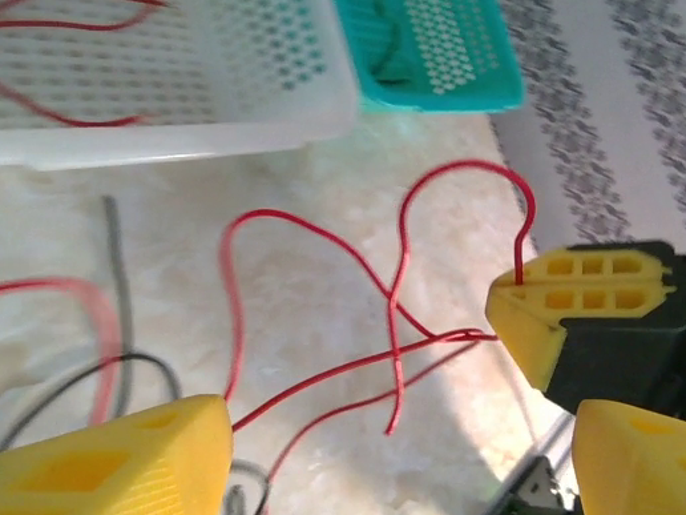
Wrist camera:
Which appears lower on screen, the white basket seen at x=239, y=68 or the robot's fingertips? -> the robot's fingertips
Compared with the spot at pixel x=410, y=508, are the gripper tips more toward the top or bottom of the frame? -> top
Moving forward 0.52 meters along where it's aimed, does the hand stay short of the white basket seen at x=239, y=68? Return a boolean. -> false
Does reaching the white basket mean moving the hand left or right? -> left
